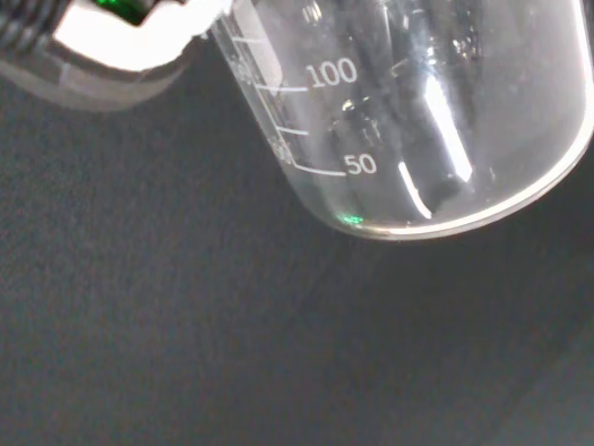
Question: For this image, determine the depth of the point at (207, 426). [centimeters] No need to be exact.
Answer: Depth: 38 cm.

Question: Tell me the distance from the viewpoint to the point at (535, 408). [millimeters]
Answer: Depth: 512 mm.

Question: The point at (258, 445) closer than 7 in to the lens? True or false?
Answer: False

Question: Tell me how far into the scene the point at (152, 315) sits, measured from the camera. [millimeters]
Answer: Somewhere near 336 mm.

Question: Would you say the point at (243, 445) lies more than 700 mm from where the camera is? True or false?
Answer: False

